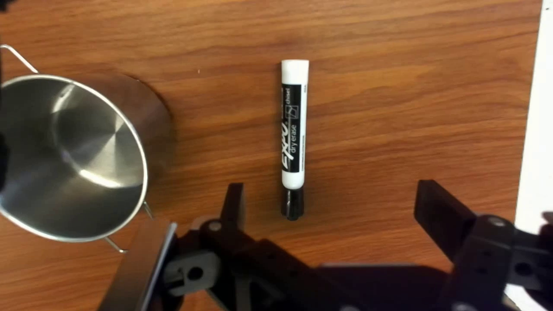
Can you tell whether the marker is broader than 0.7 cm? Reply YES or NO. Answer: YES
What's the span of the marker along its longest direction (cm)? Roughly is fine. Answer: 12 cm
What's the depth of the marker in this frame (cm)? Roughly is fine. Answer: 21 cm
